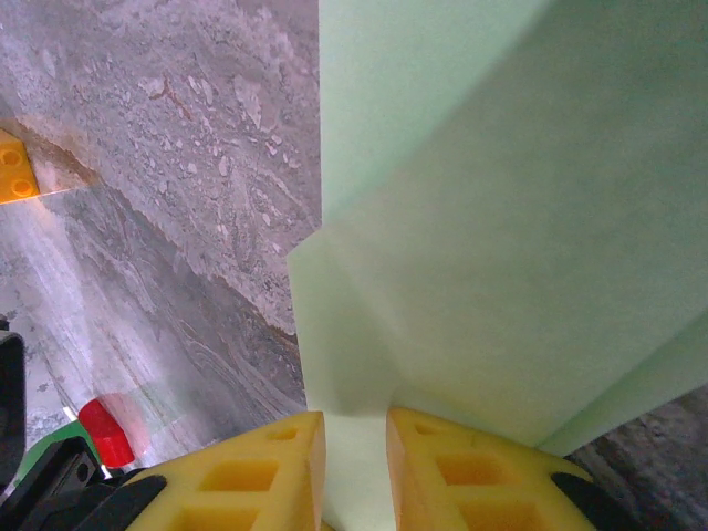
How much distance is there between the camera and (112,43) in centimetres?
12.2

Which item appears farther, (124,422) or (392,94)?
(124,422)

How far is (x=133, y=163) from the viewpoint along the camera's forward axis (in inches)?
5.56

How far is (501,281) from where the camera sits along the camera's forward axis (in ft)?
0.209

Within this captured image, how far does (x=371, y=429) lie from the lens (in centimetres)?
9.8

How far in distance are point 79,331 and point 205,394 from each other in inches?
8.04

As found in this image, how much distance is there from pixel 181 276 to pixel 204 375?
44 millimetres

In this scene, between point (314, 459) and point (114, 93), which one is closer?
point (314, 459)

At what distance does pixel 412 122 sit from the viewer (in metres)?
0.065

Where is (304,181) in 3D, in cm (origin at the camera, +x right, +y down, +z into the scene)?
(-1.0, -1.7, 8.6)

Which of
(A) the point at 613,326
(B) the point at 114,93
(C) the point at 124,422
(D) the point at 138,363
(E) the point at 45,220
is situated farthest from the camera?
(C) the point at 124,422

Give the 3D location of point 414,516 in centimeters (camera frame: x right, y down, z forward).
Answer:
(0.9, 3.9, 6.6)

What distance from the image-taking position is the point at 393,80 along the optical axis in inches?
2.53

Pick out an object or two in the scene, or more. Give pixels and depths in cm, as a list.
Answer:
- paper (476, 221): 6.3 cm

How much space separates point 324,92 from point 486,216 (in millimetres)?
36

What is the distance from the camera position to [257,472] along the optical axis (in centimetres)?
7.1

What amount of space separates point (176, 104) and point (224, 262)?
4.3cm

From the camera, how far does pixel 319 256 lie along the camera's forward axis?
9.0cm
